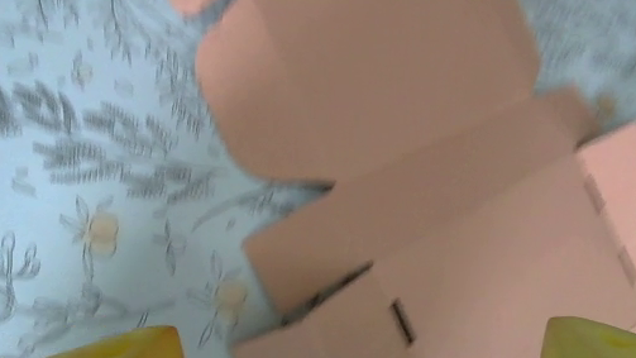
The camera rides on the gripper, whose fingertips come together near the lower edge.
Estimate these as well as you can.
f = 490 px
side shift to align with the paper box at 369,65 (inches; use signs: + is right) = 0.2
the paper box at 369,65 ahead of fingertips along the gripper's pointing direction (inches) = 6.9
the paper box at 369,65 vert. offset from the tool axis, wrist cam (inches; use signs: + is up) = 0.4
